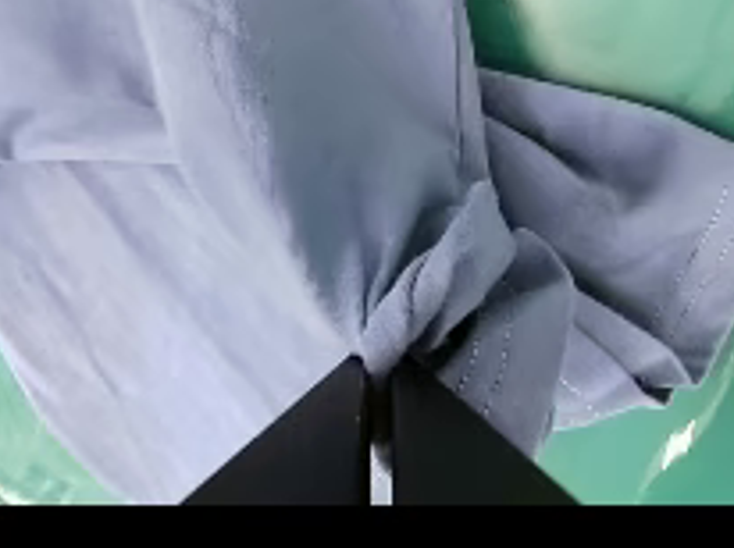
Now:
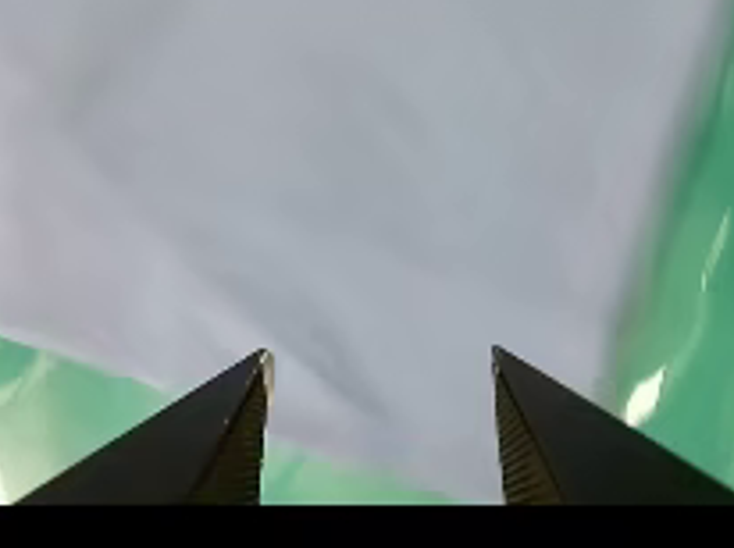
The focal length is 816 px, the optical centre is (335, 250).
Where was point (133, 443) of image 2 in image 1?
on the gripper
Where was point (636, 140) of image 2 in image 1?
out of view
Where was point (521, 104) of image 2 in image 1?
out of view
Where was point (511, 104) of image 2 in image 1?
out of view
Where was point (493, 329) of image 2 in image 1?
out of view
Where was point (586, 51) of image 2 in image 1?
out of view
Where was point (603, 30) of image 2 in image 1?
out of view
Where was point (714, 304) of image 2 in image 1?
out of view
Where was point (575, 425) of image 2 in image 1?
on the gripper
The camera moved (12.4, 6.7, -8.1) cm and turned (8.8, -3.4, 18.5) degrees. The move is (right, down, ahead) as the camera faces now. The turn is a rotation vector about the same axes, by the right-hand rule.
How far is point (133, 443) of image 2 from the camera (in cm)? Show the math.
Match in image 1: it moves with the camera, so can't triangulate
Depth ≈ 11.8 cm
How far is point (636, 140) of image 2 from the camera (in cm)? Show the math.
Match in image 1: out of view, so can't triangulate
Depth ≈ 29.6 cm
